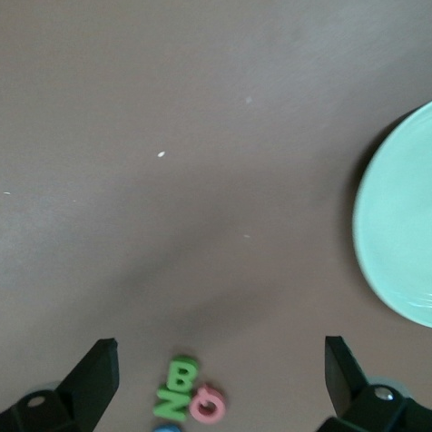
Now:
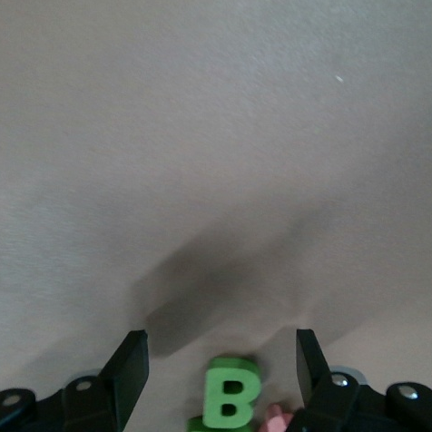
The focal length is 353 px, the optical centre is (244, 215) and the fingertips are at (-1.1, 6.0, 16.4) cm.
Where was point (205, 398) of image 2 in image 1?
[169, 375]
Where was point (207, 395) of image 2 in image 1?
[170, 374]
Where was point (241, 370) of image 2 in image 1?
[188, 364]
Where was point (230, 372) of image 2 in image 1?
[182, 364]
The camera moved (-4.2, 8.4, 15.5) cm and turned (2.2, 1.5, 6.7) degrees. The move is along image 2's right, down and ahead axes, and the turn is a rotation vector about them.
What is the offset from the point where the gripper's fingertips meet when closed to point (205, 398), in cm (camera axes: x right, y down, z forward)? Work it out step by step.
Match in image 1: (169, 375)
Lens distortion: small
Without the rotation = (169, 375) rotated by (-2.2, -1.5, -6.7) degrees = (178, 401)
Shift in x = 178 - 205 = -27 px
Pixels from centre = 178 - 244 = -66 px
Depth = (focal length × move right - pixels from centre × move ahead) / shift = (353 × (-4.2) - (-66) × 15.5) / (-27) = (-1482.6 - (-1023)) / (-27) = -459.6 / (-27) = 17.0 cm
Right of the camera = (x - centre x) × depth / focal length = (205 - 244) × 17.0 / 353 = -1.9 cm
Down from the camera = (y - centre y) × depth / focal length = (398 - 215) × 17.0 / 353 = 8.8 cm
From the fingertips = (right, down, depth) - fingertips = (-1.9, 8.8, 17.0) - (-1.1, 6.0, 16.4) = (-0.8, 2.8, 0.6) cm
Is that point where the fingertips would close? no
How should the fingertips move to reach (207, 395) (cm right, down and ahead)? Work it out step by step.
Match in image 1: (170, 374)
Lens distortion: small
Without the rotation = (170, 374) rotated by (-2.2, -1.5, -6.7) degrees = (179, 400)
Shift in x = 179 - 207 = -28 px
Pixels from centre = 179 - 244 = -65 px
Depth = (focal length × move right - pixels from centre × move ahead) / shift = (353 × (-4.2) - (-65) × 15.5) / (-28) = (-1482.6 - (-1007.5)) / (-28) = -475.1 / (-28) = 17.0 cm
Right of the camera = (x - centre x) × depth / focal length = (207 - 244) × 17.0 / 353 = -1.8 cm
Down from the camera = (y - centre y) × depth / focal length = (395 - 215) × 17.0 / 353 = 8.7 cm
From the fingertips = (right, down, depth) - fingertips = (-1.8, 8.7, 17.0) - (-1.1, 6.0, 16.4) = (-0.7, 2.7, 0.6) cm
Is that point where the fingertips would close? no
